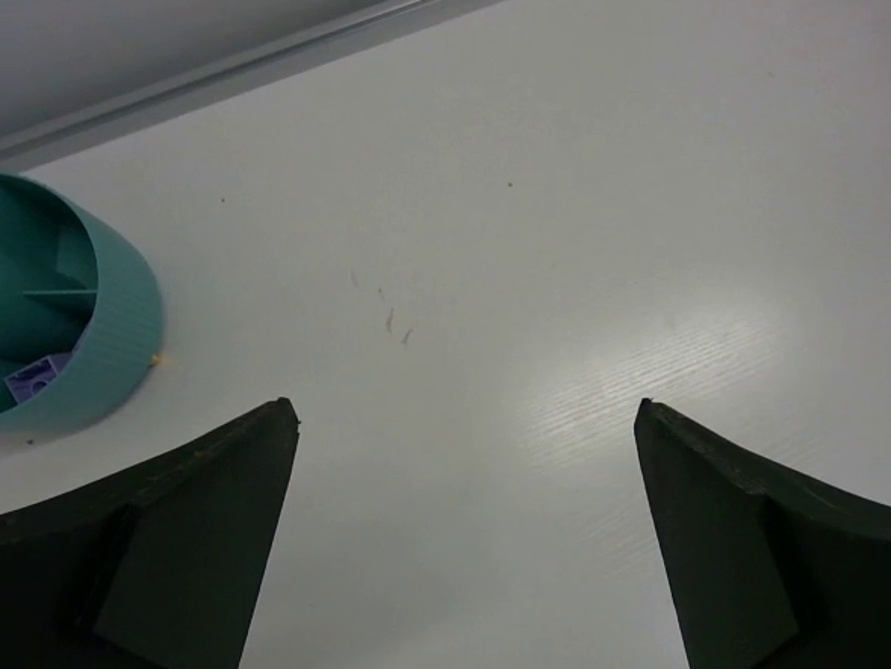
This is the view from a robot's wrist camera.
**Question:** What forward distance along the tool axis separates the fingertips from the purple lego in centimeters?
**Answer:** Roughly 12.9 cm.

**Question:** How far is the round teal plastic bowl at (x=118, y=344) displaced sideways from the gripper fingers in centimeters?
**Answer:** Estimate: 21.3 cm to the left.

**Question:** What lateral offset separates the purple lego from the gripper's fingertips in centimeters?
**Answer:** Close to 26.9 cm to the left.

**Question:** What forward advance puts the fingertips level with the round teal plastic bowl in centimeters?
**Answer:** Estimated 14.4 cm.

